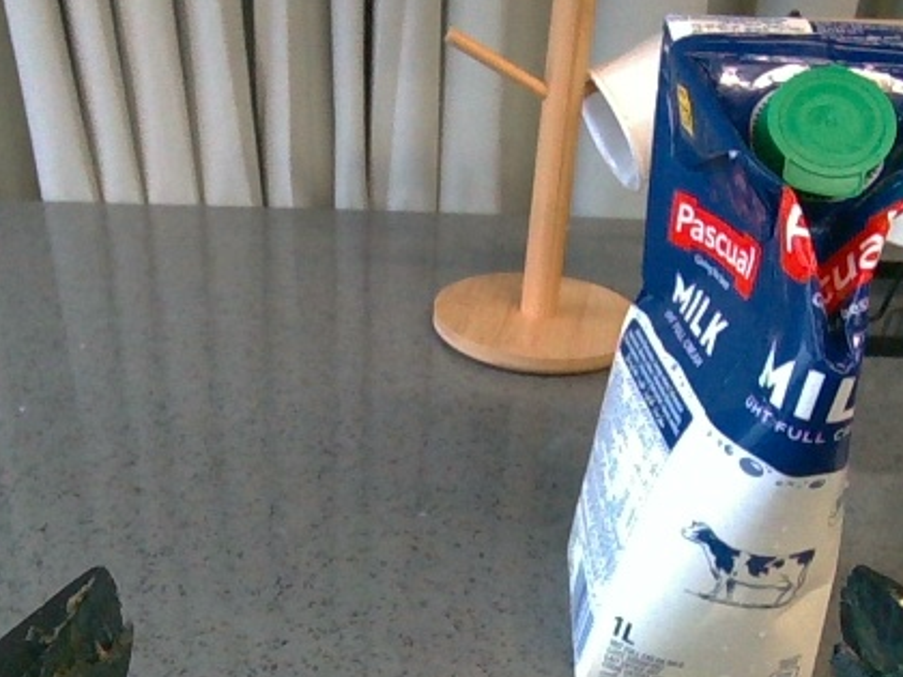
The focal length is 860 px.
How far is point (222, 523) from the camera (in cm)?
35.7
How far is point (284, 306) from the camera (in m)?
0.557
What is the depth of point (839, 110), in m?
0.200
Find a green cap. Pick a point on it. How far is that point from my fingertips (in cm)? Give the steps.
Where the fingertips would meet: pixel (465, 581), depth ≈ 10.2 cm
Green cap: pixel (826, 127), depth ≈ 20.0 cm
Forward = object depth − fingertip depth = 20.0 − 10.2 = 9.8 cm
Right of the fingertips ≈ 9.3 cm
Down from the fingertips ≈ -8.5 cm
Distance = √(forward² + right² + down²) = √(9.8² + 9.3² + (-8.5)²) = 16.0 cm
